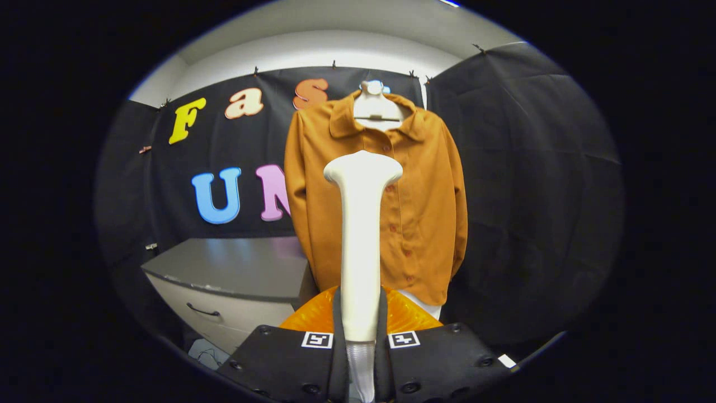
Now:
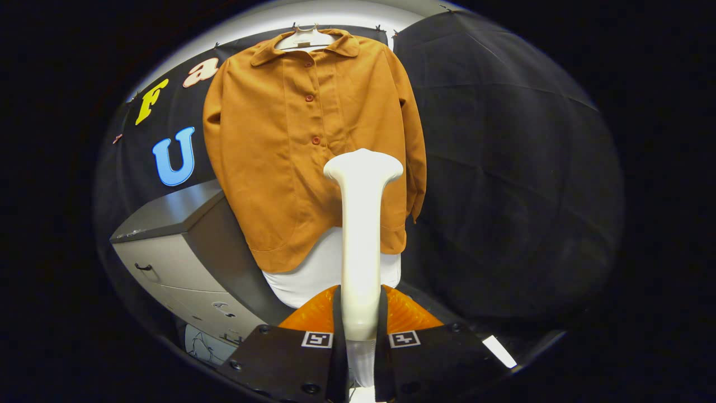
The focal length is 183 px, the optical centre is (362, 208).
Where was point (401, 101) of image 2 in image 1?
[455, 189]
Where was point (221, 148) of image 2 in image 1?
[309, 227]
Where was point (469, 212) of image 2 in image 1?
[493, 267]
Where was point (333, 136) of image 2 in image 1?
[407, 224]
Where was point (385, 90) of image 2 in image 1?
[444, 180]
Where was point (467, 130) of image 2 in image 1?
[496, 196]
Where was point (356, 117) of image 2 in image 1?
[424, 207]
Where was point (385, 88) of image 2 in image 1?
[445, 177]
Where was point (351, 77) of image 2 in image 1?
[421, 166]
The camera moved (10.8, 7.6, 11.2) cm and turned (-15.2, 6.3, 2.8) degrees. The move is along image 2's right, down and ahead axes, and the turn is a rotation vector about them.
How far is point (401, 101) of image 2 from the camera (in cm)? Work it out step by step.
Match in image 1: (455, 189)
Lens distortion: too large to triangulate
Depth by eye ≈ 31.3 cm
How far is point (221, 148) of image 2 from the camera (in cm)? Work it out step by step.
Match in image 1: (309, 227)
Lens distortion: too large to triangulate
Depth by eye ≈ 24.6 cm
